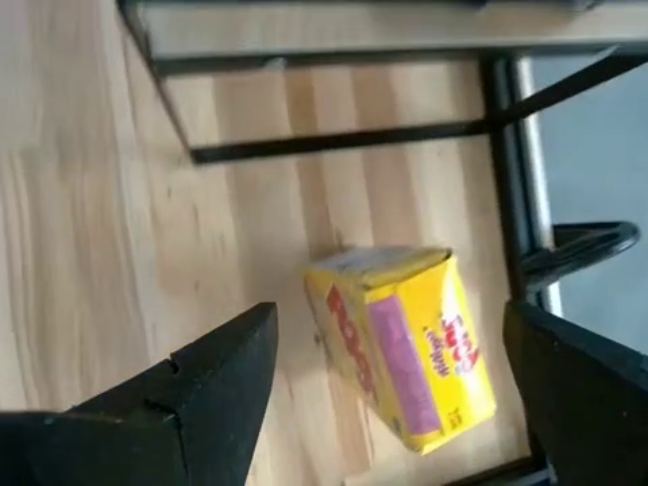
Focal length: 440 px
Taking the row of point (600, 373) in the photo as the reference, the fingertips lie above it.
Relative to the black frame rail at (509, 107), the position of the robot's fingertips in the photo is lower.
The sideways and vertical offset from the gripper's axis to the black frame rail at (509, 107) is 97 millimetres to the right and 37 millimetres up.
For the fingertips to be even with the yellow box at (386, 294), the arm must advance 50 millimetres.
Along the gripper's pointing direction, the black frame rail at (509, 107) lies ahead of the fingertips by 225 millimetres.
